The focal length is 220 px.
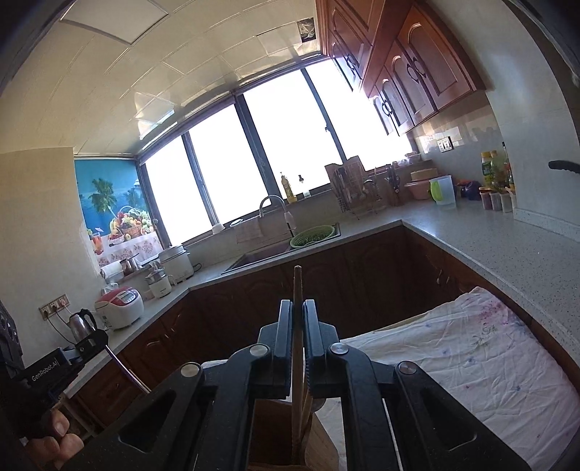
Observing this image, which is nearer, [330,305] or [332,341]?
[332,341]

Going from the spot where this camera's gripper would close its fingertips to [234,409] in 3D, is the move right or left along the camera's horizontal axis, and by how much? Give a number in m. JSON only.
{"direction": "left", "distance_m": 0.018}

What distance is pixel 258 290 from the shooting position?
134.8cm

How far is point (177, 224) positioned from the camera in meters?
2.17

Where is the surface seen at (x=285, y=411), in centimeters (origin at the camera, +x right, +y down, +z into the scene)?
(-1.0, 17.1, 19.0)

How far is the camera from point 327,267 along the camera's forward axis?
1245mm

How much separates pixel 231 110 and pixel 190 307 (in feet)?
5.88

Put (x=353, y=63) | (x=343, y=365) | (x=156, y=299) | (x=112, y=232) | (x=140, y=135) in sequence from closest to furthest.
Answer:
1. (x=343, y=365)
2. (x=353, y=63)
3. (x=156, y=299)
4. (x=112, y=232)
5. (x=140, y=135)

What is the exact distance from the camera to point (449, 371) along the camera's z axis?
264mm

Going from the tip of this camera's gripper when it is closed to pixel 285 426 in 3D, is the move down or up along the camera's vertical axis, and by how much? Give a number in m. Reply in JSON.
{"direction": "down", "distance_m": 0.160}

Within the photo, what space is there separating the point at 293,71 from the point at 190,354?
2445mm

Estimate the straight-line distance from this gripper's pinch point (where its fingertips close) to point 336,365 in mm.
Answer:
58

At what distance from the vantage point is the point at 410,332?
40.1 centimetres

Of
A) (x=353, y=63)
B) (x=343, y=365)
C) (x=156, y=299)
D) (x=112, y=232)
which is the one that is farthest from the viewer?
(x=112, y=232)

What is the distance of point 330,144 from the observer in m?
1.74

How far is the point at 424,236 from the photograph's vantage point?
0.81 metres

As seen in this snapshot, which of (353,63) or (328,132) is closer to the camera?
(353,63)

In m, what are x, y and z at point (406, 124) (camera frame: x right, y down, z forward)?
(0.664, -0.741, 1.061)

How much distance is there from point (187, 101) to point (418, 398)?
7.687 ft

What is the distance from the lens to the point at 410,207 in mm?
1259

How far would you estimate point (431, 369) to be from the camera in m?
0.29

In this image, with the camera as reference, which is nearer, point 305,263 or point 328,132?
point 305,263

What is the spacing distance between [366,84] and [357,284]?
136.5 centimetres

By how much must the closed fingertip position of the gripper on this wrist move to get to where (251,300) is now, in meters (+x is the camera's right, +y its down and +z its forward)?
(-0.279, 0.291, 1.246)

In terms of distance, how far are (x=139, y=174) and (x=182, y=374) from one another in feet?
8.96

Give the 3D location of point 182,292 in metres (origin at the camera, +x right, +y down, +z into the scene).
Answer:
(-0.760, 0.296, 1.362)

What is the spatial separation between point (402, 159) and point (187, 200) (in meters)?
2.06
